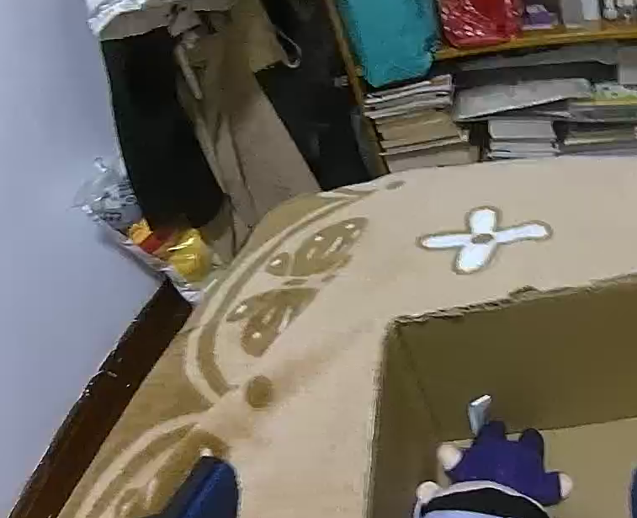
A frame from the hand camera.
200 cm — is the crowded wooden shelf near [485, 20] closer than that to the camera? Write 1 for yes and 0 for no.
1

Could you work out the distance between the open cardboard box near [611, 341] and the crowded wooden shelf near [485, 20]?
94.8 cm.

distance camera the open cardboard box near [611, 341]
20.8 cm.

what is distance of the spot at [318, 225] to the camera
59.4 cm.

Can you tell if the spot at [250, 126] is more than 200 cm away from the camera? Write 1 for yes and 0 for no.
0

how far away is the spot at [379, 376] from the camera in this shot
19.9 cm.

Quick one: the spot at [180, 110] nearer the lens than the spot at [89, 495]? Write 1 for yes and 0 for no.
0

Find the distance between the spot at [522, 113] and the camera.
106.8 cm.

